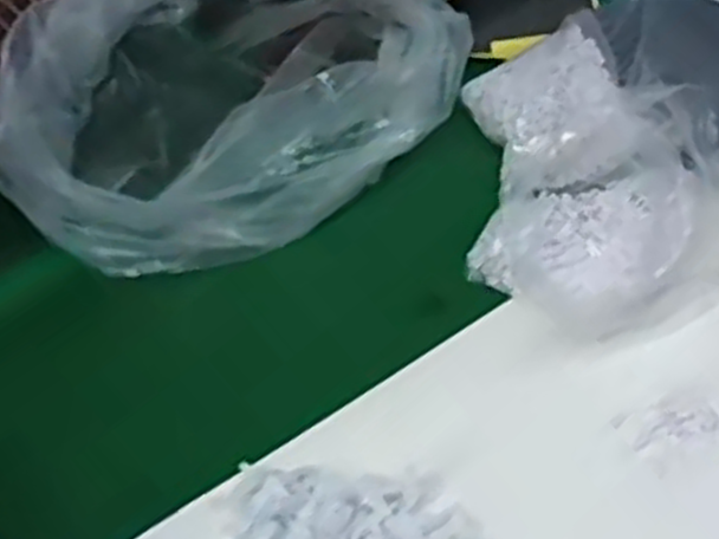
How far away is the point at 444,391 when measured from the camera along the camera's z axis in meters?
0.49

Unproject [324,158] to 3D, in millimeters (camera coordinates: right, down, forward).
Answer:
(-17, -64, 553)

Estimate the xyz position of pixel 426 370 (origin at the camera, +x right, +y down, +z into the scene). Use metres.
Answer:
(0.036, 0.050, 0.490)

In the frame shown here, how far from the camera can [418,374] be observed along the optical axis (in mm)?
490

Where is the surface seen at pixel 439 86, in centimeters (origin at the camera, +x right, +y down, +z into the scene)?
(4.9, -11.0, 56.4)

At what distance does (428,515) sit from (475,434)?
0.229 feet

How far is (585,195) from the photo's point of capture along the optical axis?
0.52 m

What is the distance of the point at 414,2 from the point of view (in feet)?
1.85

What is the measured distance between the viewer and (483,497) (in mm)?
481

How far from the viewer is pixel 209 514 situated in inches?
18.86

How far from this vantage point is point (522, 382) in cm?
48.6

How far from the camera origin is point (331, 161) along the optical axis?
0.55m

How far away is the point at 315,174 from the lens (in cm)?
54.7
